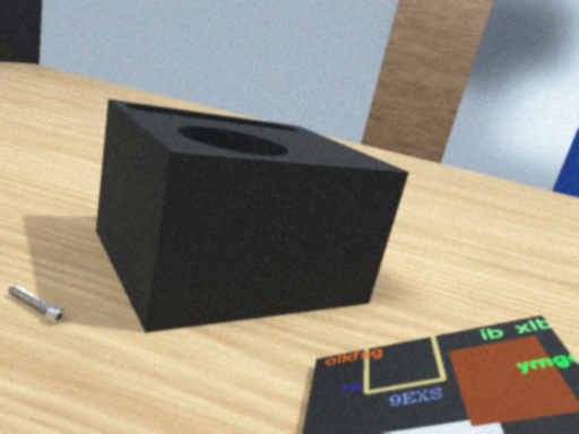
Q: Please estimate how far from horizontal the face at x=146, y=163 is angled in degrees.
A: 90
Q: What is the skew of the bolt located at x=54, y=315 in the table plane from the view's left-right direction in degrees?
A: 28
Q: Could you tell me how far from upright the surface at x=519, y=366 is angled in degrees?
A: 59
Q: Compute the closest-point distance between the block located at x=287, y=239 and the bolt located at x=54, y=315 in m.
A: 0.028
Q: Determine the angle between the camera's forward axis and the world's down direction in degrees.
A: 72
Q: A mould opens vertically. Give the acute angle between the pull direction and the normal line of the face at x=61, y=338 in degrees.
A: 0
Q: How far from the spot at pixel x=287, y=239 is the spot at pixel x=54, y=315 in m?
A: 0.098
